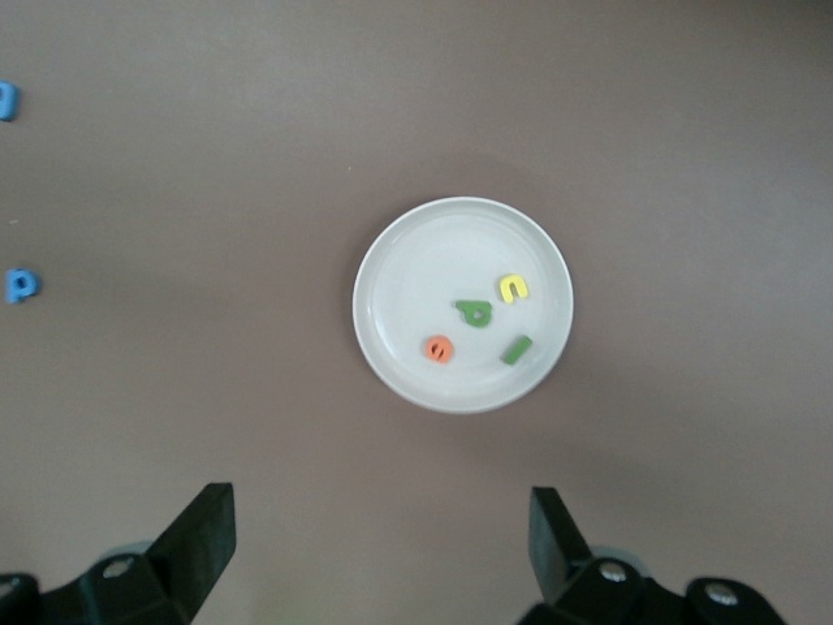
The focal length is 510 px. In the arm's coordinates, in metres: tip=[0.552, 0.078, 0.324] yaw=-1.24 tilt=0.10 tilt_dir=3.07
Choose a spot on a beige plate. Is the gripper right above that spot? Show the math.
Beige plate: pixel (404, 280)
Where the gripper would land: (417, 308)
Error right in the image ≈ -0.012 m
Error up in the image ≈ 0.026 m
Image right, in the arm's axes = (cos(yaw), sin(yaw)) = (cos(-1.24), sin(-1.24)) = (0.325, -0.946)
Image up, in the arm's axes = (-sin(yaw), cos(yaw)) = (0.946, 0.325)
Move = error right · image right + error up · image up = -0.012 · (0.325, -0.946) + 0.026 · (0.946, 0.325) = (0.021, 0.020) m
Goal = tip + move = (0.552, 0.078) + (0.021, 0.020) = (0.573, 0.098) m
Distance to move = √(0.021² + 0.020²) = 0.029 m
Lined up (within 0.02 m)? 0.029 ≥ 0.02, so no
